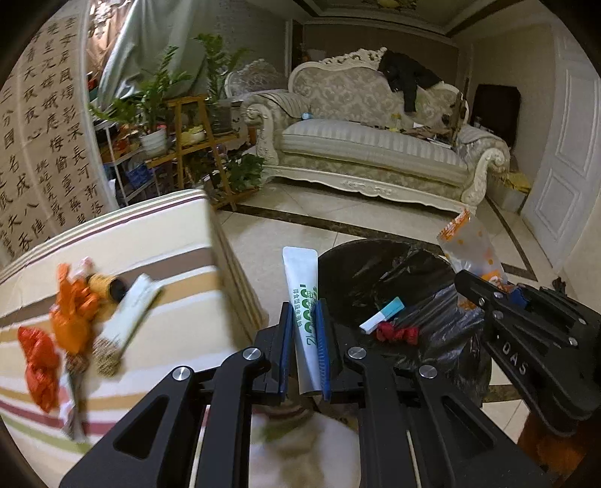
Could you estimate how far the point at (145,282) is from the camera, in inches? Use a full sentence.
The depth of the point at (145,282) is 6.8 in.
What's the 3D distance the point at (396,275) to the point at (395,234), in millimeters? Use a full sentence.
From the point at (396,275) to the point at (395,234) it is 1002 mm.
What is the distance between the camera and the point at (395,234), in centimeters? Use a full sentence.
Along the camera's viewing axis, the point at (395,234) is 127.9 cm out.
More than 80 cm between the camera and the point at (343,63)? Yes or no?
Yes.
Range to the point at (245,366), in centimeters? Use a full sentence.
The range from the camera to the point at (245,366) is 6.9 cm.
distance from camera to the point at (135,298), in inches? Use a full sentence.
The point at (135,298) has a depth from the camera of 6.3 in.
